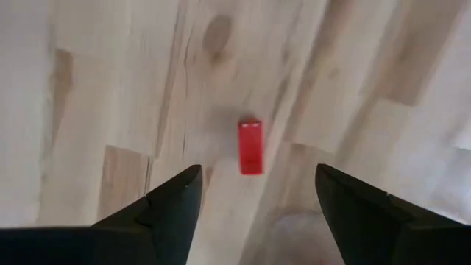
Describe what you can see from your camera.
A small red rectangular object lies on a pale wooden surface, with two black gripper fingers at the bottom of the view and a blurry, pale rounded shape between them.

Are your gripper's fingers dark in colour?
Yes, both of the fingers in view are black.

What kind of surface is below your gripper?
A light wooden surface.

